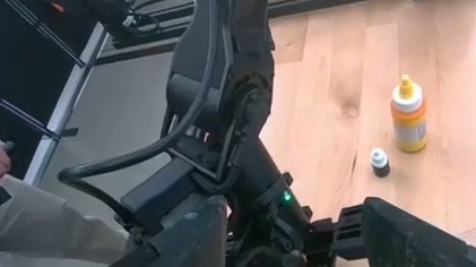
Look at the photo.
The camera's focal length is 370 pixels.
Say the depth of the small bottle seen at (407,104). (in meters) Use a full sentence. Seen from the camera, the small bottle seen at (407,104) lies at a depth of 0.357 meters.
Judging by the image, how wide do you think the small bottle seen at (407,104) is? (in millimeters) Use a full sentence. The estimated width of the small bottle seen at (407,104) is 32 millimeters.
